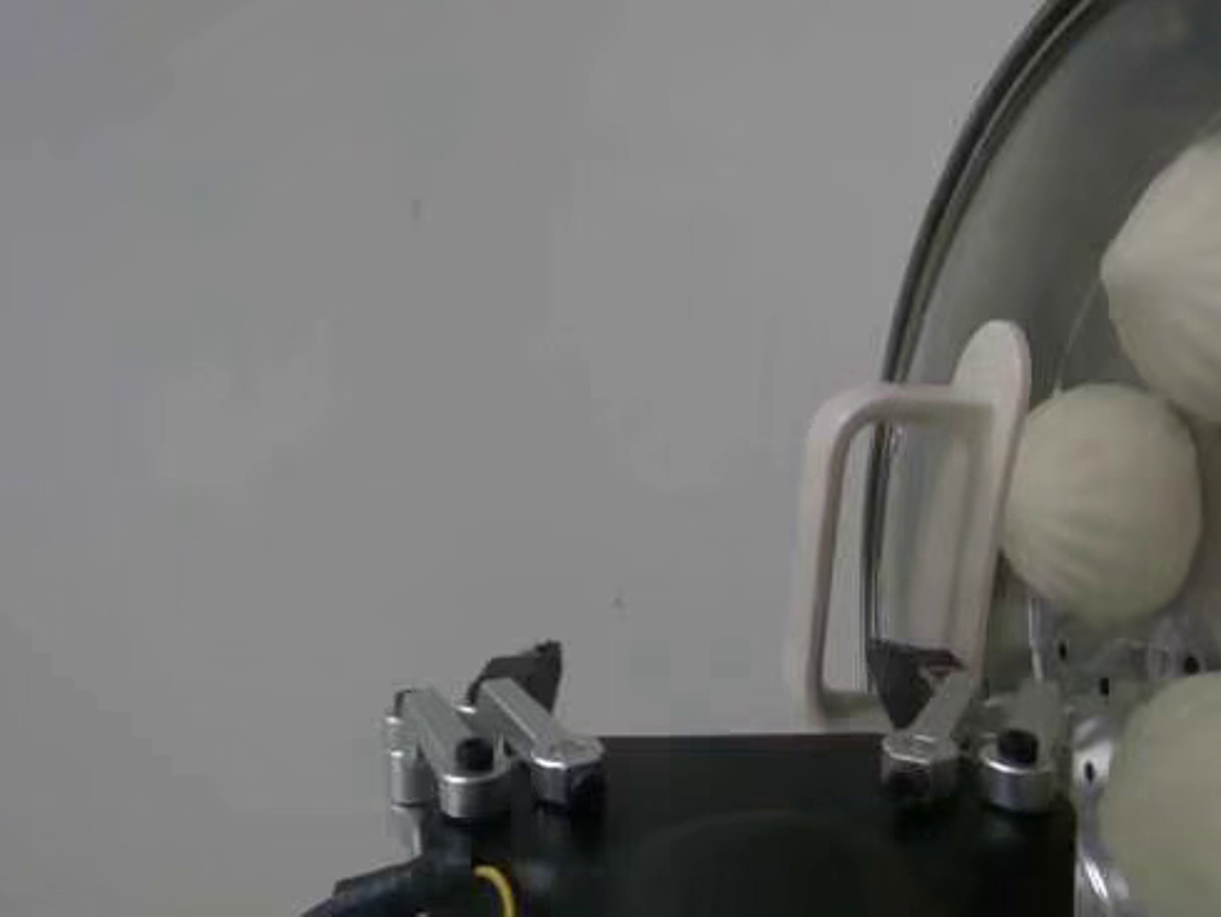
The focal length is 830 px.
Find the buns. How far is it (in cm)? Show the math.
Pixel: (1100, 499)
Edge pixels: (1080, 616), (1132, 390)
Span in the image = √((1132 − 1080)² + (616 − 390)²) = 232 px
Actual span ≈ 7.8 cm
Depth = focal length × actual span / span in the image = 830 × 7.8 / 232 = 27.9 cm
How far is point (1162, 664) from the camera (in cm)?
26.9
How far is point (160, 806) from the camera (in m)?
0.513
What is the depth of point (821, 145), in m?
0.482
